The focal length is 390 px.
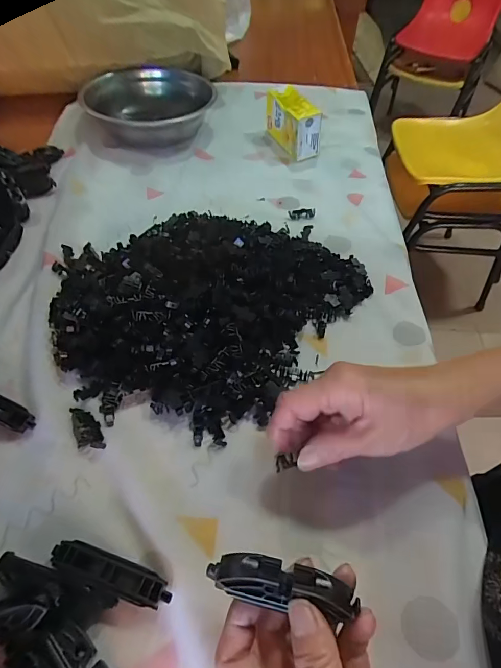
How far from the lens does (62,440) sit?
312mm

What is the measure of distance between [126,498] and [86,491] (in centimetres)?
3.0

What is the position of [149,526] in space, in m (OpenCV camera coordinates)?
(-0.072, 0.138, 0.279)

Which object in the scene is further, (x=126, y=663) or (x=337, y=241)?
(x=337, y=241)

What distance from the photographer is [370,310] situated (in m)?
0.415

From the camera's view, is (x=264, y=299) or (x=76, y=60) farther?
(x=76, y=60)

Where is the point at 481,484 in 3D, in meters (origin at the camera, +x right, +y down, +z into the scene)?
(0.213, 0.139, 0.360)

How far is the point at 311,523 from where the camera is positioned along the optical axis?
28.5cm

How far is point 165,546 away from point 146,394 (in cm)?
12.1

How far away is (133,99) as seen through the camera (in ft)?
2.130

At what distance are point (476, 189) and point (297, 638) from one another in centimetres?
99.4

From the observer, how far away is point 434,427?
25.5 centimetres

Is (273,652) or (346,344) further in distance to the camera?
(346,344)

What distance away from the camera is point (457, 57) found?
4.889ft

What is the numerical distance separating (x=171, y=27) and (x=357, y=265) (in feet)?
1.761

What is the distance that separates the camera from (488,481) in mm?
362

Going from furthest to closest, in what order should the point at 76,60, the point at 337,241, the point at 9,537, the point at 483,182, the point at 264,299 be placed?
the point at 483,182 → the point at 76,60 → the point at 337,241 → the point at 264,299 → the point at 9,537

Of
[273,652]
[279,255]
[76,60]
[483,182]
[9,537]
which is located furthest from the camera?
[483,182]

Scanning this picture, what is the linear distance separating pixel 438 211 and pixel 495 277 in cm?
30.0

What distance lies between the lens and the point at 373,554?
10.60 inches

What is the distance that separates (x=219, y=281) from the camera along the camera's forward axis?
0.378m

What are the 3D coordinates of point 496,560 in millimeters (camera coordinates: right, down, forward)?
(169, 156, 269)

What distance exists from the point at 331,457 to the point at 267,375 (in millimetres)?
106
